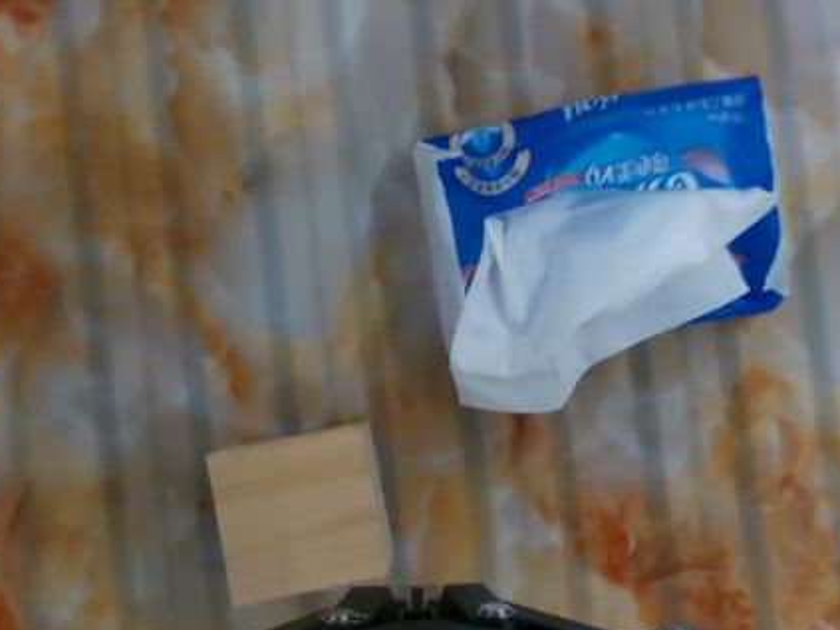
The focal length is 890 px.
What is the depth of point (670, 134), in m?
0.354
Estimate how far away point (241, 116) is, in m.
0.406
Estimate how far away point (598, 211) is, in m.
0.351
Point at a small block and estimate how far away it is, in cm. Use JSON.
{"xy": [300, 509], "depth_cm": 34.4}
